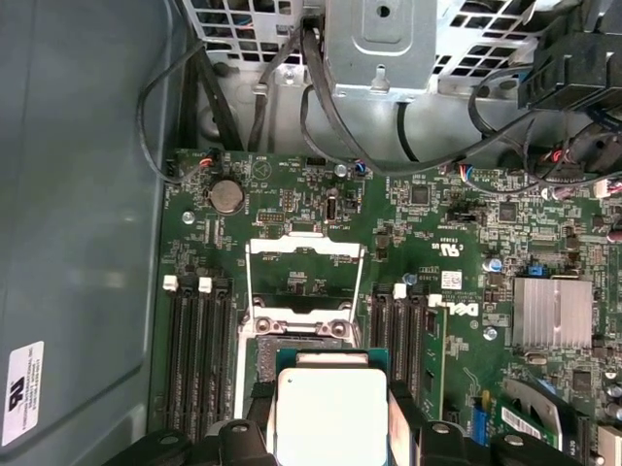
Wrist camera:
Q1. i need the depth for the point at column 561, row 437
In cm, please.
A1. Approx. 17.3 centimeters.

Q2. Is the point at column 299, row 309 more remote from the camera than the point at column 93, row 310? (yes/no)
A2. Yes.

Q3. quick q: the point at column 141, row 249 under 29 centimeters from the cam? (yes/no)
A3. Yes.

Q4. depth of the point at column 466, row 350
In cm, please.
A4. Approx. 24.3 centimeters.

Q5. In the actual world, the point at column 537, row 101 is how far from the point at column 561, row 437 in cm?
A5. Approx. 16.4 centimeters.

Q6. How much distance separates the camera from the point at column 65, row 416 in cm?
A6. Approx. 15.3 centimeters.

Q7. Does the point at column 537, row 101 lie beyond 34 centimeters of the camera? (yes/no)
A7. No.

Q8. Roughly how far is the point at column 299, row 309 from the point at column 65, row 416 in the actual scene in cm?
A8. Approx. 12.8 centimeters.

